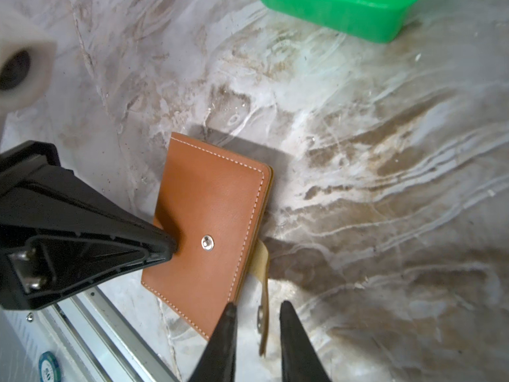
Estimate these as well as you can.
- up/down move to align with the small green plastic tray at (371, 19) (tool frame): up 10 centimeters
- the small green plastic tray at (371, 19) L/R of the fingertips: right
- the small green plastic tray at (371, 19) along-axis offset from the fingertips: 4 centimeters
